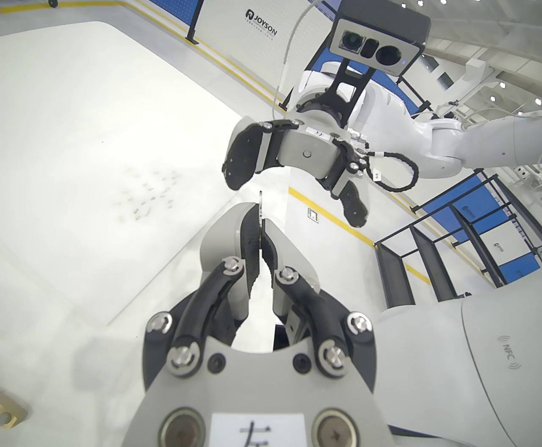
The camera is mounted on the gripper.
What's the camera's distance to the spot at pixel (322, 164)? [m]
0.202 meters

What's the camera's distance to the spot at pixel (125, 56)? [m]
0.402 meters

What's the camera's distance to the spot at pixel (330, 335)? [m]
0.065 meters

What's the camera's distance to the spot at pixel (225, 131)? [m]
0.473 meters

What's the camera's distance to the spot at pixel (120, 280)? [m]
0.207 meters

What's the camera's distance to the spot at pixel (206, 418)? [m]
0.048 meters

